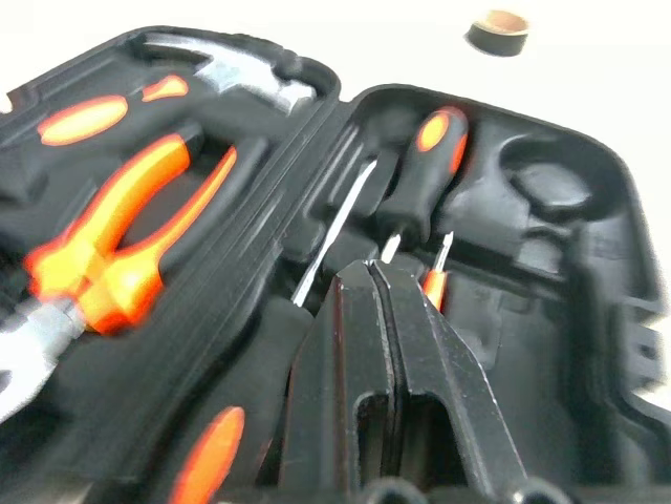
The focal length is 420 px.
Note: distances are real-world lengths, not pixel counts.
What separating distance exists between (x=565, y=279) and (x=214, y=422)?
0.136 meters

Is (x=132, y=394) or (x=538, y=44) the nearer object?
(x=132, y=394)

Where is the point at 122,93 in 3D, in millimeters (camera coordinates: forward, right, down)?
(196, -101, -77)

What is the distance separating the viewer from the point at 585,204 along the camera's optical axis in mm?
184

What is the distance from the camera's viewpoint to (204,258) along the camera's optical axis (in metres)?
0.138

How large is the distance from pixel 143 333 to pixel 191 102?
12.5cm

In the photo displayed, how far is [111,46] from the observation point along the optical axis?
22.2 centimetres

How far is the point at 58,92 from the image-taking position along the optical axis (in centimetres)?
19.4

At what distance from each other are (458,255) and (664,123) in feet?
0.697

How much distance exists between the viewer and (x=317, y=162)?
177 mm

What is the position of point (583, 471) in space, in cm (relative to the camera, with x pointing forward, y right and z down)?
(11.9, 7.4, 6.4)

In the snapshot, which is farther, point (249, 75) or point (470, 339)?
point (249, 75)

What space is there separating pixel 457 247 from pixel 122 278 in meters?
0.122

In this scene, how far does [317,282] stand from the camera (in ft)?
0.483

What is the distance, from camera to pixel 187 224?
0.148m

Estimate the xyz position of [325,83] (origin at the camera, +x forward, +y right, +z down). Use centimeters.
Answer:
(22.0, -0.4, -9.1)

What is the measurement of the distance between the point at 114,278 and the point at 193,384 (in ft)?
0.143

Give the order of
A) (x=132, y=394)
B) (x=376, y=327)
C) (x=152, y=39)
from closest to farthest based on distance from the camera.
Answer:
(x=376, y=327) → (x=132, y=394) → (x=152, y=39)

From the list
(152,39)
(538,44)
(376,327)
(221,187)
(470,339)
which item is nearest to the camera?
(376,327)

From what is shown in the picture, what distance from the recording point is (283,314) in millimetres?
132

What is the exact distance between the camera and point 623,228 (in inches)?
6.58

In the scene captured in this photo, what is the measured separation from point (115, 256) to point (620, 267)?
181 mm

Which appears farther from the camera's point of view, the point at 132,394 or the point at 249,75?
the point at 249,75
